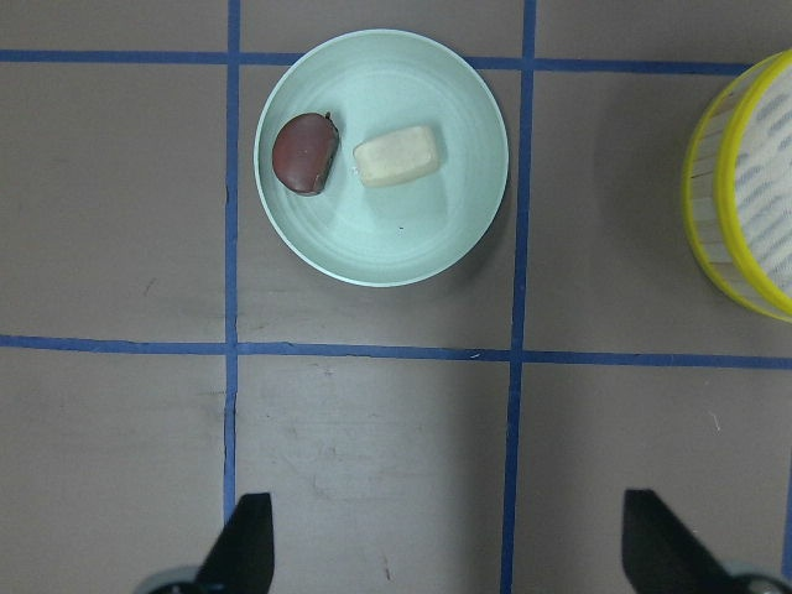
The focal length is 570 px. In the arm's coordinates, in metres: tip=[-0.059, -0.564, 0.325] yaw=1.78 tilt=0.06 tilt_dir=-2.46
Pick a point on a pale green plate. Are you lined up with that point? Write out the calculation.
Pale green plate: at (380, 81)
Spot straight below the gripper: (425, 346)
Error right in the picture ≈ -0.035 m
Error up in the picture ≈ 0.220 m
Picture right, in the arm's axes = (cos(yaw), sin(yaw)) = (cos(1.78), sin(1.78)) = (-0.208, 0.978)
Picture up, in the arm's axes = (-sin(yaw), cos(yaw)) = (-0.978, -0.208)
Move = error right · picture right + error up · picture up = -0.035 · (-0.208, 0.978) + 0.220 · (-0.978, -0.208) = (-0.208, -0.080) m
New position = tip + move = (-0.059, -0.564) + (-0.208, -0.080) = (-0.267, -0.644) m
Distance to move = √((-0.208)² + (-0.080)²) = 0.223 m
Lined up (within 0.02 m)? 0.223 ≥ 0.02, so no
